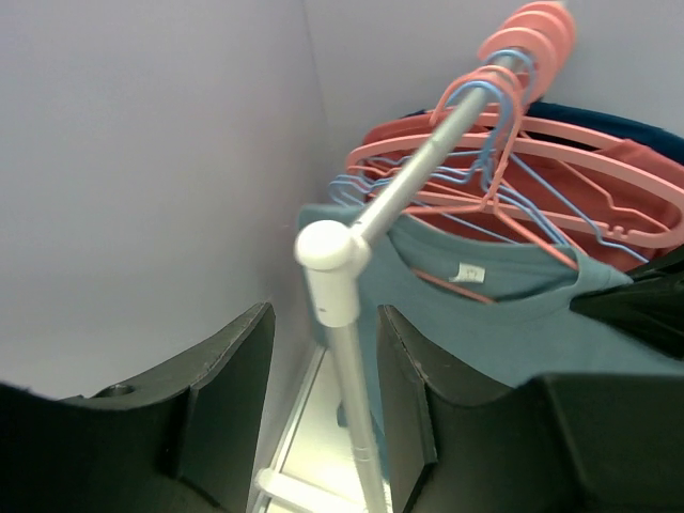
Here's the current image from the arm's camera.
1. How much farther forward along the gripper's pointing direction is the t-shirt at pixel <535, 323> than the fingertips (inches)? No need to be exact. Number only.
4
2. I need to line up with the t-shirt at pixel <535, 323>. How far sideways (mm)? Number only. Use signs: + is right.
+163
